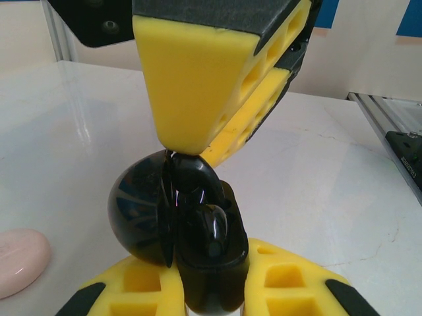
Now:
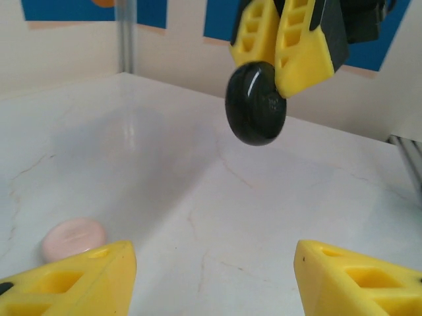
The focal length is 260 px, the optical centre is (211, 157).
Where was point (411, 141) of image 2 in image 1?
[369, 96]
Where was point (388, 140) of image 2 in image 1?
[347, 97]
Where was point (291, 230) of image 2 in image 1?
[265, 201]
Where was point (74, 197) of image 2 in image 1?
[8, 206]
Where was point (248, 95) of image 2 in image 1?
moved
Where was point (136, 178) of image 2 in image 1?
[86, 173]
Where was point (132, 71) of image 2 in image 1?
[72, 58]
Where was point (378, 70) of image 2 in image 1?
[330, 27]
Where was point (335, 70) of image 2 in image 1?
moved
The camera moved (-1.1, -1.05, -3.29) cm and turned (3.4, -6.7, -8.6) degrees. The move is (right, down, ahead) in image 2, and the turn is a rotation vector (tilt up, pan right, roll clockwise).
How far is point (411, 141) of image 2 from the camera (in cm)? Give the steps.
Match in image 1: (369, 96)
Lens distortion: small
Without the rotation = (369, 96) rotated by (-3.4, 6.7, 8.6) degrees = (419, 136)
Parallax in x = 419 - 411 = 8 px, too small to triangulate
Depth: about 56.0 cm
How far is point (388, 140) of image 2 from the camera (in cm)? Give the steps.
Match in image 1: (347, 97)
Lens distortion: small
Without the rotation = (347, 97) rotated by (-3.4, 6.7, 8.6) degrees = (394, 134)
Parallax in x = 394 - 388 = 6 px, too small to triangulate
Depth: about 58.8 cm
